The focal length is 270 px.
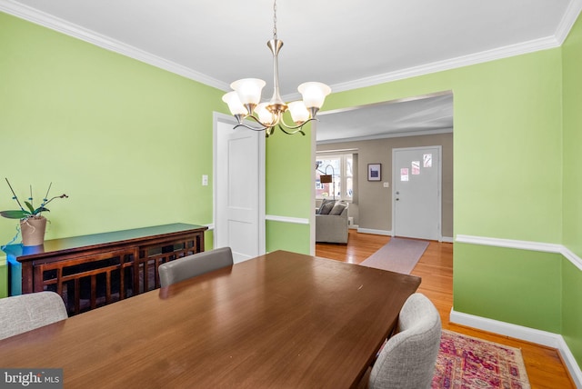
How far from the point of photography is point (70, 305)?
1.68 m

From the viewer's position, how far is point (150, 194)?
8.19 ft

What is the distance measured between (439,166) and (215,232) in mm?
4842

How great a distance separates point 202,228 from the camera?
243 centimetres

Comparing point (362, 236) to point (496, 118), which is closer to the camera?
point (496, 118)

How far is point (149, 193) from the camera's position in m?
2.49

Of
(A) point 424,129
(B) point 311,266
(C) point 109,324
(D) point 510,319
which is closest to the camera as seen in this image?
(C) point 109,324

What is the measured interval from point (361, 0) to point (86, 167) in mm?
2290

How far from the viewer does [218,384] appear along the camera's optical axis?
67cm

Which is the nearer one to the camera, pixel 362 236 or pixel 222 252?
pixel 222 252

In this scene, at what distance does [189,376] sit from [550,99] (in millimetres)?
2941

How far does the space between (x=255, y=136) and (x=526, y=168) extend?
8.90 ft

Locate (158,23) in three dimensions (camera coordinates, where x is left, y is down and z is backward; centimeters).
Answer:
(95, -123, -195)

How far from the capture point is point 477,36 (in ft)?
6.89

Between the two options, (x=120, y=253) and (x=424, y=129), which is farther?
(x=424, y=129)

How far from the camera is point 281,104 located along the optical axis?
1493mm

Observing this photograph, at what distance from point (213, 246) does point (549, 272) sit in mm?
3029

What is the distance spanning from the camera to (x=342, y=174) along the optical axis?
730 cm

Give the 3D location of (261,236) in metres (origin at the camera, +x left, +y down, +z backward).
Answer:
(0.38, 0.55, -3.52)

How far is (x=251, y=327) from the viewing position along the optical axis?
3.09 feet

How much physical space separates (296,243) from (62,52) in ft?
9.24

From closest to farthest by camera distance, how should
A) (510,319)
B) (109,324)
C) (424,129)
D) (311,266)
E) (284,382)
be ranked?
(284,382), (109,324), (311,266), (510,319), (424,129)

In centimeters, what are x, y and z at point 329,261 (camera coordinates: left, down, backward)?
(-25, 44, -177)
